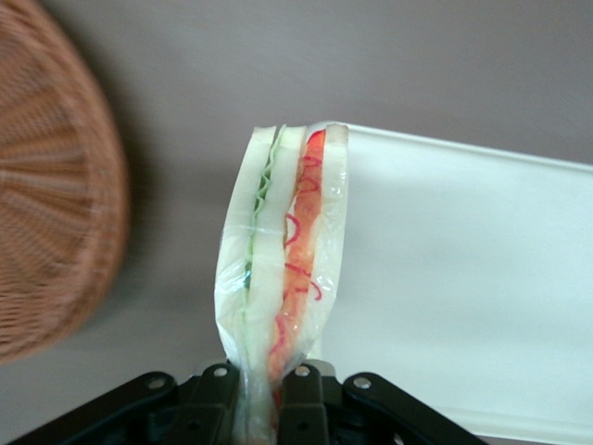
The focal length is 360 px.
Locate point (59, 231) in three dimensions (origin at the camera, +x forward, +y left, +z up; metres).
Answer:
(0.280, 0.188, -0.003)

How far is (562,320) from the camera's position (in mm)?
320

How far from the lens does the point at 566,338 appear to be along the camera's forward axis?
32.6 centimetres

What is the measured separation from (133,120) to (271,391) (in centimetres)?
23.2

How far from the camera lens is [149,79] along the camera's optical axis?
259 millimetres

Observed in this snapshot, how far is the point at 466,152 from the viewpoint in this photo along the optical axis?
0.28m

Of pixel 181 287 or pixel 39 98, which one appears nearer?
pixel 39 98

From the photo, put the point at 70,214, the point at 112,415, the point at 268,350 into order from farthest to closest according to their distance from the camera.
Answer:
the point at 70,214 → the point at 268,350 → the point at 112,415

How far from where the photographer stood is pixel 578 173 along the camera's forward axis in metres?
0.28

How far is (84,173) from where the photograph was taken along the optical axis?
0.27 metres

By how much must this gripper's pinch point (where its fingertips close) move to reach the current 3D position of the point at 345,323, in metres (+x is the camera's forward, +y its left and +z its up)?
(0.157, -0.053, -0.033)

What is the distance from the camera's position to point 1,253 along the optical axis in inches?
11.19

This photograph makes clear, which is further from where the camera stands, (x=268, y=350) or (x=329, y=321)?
(x=329, y=321)

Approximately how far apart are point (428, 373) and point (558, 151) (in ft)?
0.72

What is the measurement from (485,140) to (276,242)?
21.9 centimetres

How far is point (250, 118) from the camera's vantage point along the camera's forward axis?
268 mm

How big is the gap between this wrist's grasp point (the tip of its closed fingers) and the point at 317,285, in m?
0.05

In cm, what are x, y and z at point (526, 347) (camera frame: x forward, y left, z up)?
(32.9, -21.0, -11.0)

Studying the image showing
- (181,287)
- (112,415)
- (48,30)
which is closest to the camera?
(112,415)

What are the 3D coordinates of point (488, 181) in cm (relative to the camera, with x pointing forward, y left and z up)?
(28.2, -15.0, 3.6)

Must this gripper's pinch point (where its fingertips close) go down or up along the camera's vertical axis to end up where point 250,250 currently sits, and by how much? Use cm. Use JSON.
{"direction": "up", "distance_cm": 4.4}

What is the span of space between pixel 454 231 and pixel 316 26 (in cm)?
19.0

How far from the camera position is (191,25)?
24.9cm

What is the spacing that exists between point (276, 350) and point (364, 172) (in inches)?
7.49

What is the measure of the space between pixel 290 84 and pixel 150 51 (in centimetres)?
10.2

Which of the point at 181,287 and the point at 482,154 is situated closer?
the point at 482,154

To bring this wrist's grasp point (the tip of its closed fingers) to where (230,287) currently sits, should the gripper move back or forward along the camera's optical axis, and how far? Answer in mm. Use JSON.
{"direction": "back", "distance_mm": 33}
